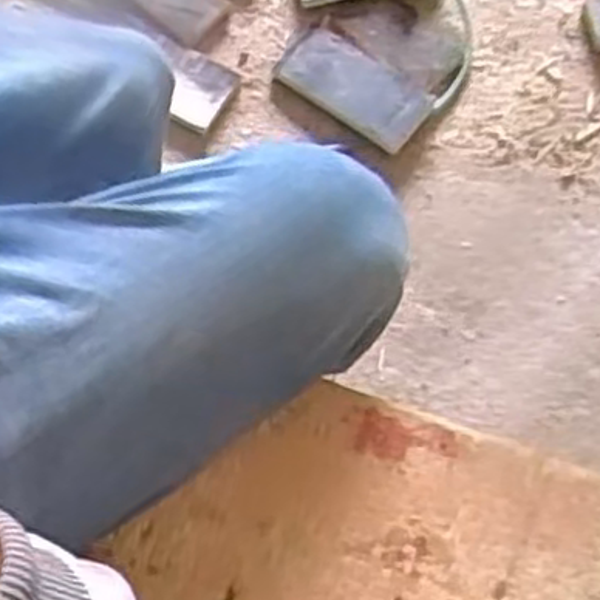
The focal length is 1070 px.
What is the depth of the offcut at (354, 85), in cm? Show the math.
Edges: (288, 46), (418, 132)
Real span ≈ 18.6 cm
Apparent span = √((418 − 288)² + (132 − 46)²) = 156 px
Distance from the camera = focal length × real span ÷ apparent span = 1070 × 18.6 ÷ 156 = 127.6 cm
